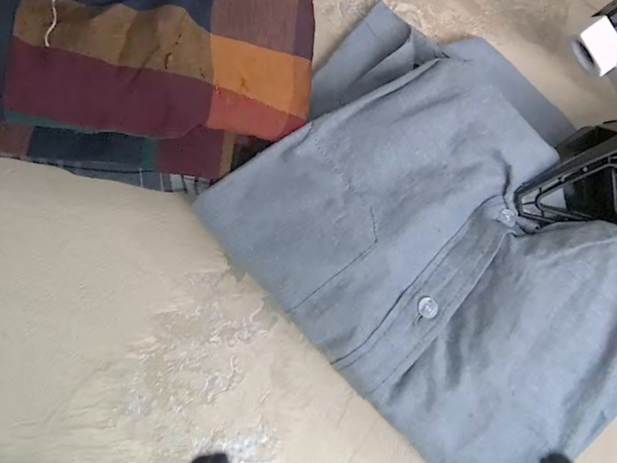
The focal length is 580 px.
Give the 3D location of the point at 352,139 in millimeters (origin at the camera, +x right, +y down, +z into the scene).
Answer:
(28, -54, 350)

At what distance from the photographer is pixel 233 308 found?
365 mm

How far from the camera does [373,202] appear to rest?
34.9 cm

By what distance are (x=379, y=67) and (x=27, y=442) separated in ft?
0.971

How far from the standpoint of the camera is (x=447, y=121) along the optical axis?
1.178ft

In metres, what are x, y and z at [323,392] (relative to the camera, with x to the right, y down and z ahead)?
(0.012, 0.089, 0.366)

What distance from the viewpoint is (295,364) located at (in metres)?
0.366

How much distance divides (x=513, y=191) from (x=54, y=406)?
287mm

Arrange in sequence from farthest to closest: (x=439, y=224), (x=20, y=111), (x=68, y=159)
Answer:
(x=439, y=224)
(x=68, y=159)
(x=20, y=111)

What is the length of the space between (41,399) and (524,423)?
0.876 ft

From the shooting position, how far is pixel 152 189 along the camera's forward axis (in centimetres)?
36.9

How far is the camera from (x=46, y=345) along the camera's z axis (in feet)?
1.123

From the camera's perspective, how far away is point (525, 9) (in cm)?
46.3

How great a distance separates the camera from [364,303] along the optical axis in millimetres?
345

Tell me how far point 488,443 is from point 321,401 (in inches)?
4.00

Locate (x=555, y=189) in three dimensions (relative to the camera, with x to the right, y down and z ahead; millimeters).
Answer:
(158, -25, 349)

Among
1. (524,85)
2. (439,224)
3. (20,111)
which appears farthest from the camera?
(524,85)

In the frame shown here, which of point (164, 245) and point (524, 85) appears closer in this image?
point (164, 245)

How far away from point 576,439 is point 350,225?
17.7 cm

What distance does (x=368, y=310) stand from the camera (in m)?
0.344

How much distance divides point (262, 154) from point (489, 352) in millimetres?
173

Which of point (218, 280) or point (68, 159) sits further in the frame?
point (218, 280)
